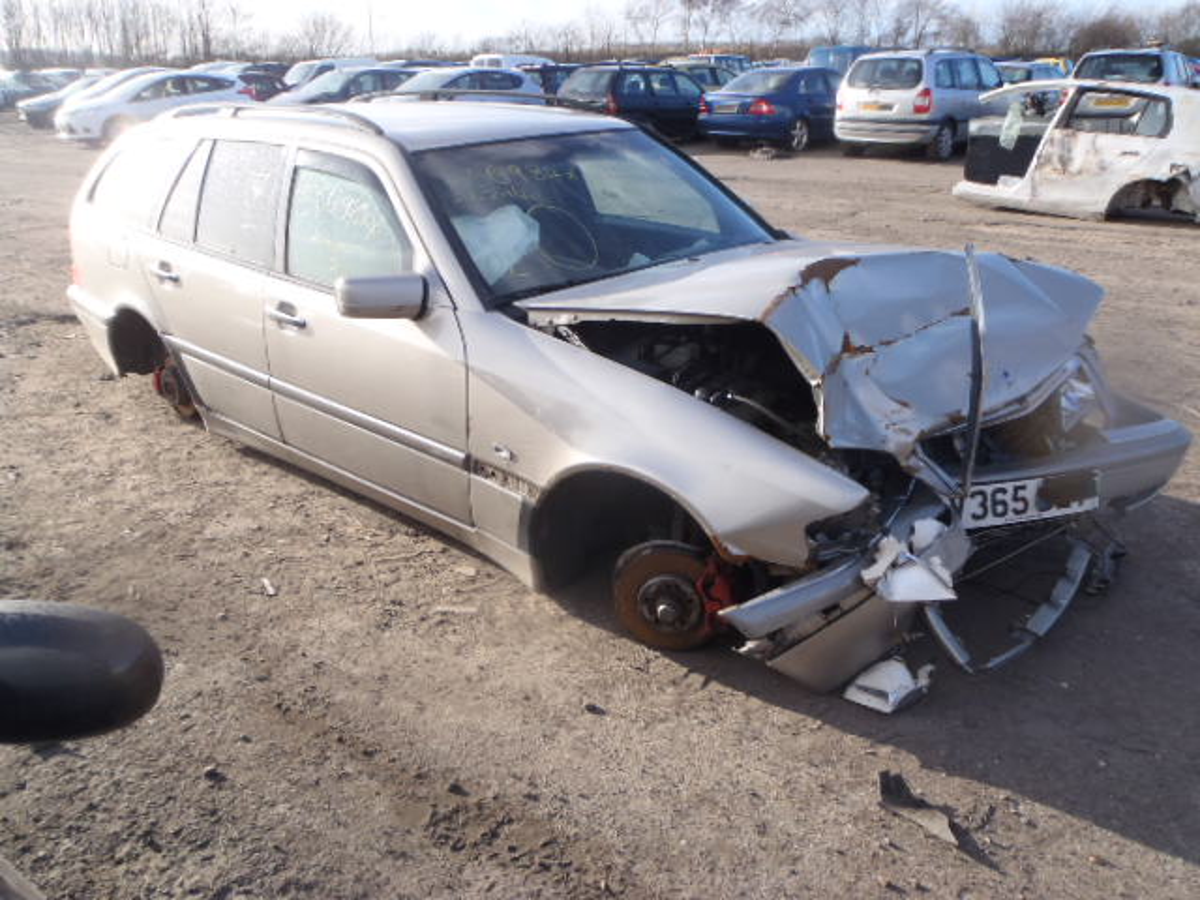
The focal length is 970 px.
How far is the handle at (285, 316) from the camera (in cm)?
314.8
